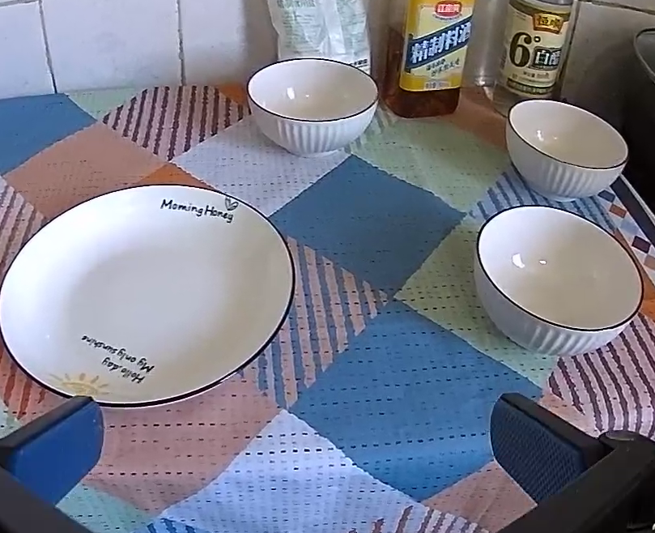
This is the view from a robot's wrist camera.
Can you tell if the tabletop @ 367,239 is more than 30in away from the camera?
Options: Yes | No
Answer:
No
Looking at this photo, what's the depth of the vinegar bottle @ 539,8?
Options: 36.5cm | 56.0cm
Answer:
56.0cm
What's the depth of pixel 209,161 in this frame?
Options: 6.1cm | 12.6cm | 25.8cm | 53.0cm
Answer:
53.0cm
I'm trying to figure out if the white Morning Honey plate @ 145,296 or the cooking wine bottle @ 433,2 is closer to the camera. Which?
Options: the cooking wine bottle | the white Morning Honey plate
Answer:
the white Morning Honey plate
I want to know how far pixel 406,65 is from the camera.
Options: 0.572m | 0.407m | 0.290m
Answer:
0.572m
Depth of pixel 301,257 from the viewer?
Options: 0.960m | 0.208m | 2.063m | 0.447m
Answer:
0.447m
